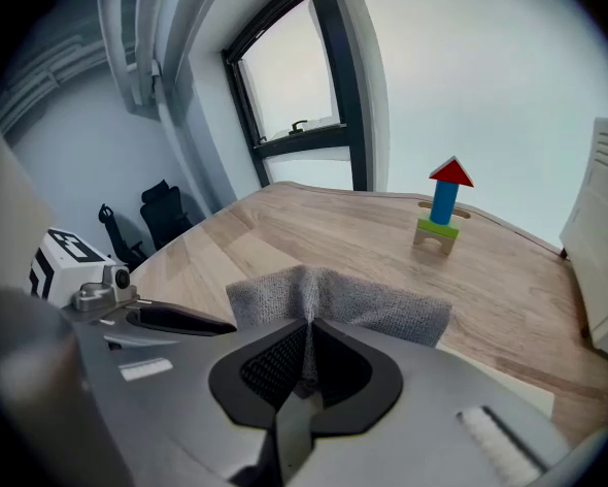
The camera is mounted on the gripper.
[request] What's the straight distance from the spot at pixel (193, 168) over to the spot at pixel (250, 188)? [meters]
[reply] About 0.798 meters apart.
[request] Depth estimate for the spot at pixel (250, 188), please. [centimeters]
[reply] That's 123.9 centimeters.
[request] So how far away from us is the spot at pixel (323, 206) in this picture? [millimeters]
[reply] About 394 millimeters.
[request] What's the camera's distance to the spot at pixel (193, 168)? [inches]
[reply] 53.5 inches or so.
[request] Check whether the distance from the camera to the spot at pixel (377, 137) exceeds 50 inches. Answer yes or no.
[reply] No.
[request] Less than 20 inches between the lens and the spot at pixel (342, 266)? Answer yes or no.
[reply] Yes.
